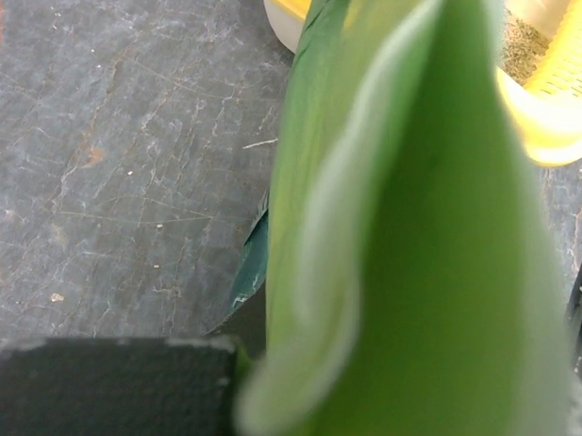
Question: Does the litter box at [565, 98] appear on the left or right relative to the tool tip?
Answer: right

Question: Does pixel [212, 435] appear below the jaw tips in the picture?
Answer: yes

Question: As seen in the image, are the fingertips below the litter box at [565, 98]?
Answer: yes

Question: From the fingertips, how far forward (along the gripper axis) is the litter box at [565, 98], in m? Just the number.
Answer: 0.212

